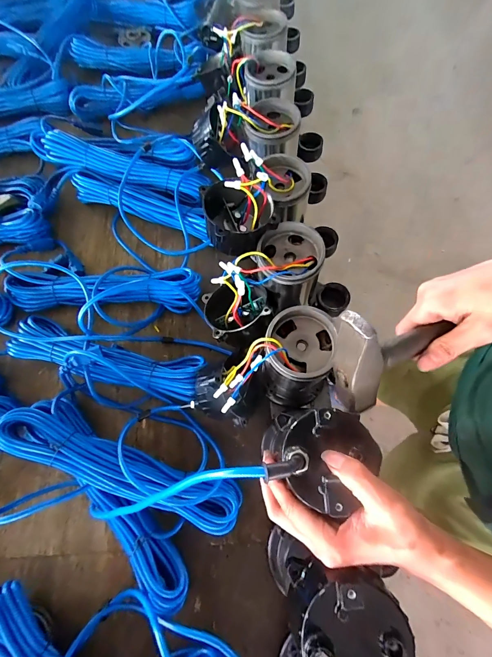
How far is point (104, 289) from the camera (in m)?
0.541
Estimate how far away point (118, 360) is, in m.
0.477
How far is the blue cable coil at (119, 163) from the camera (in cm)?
63.9
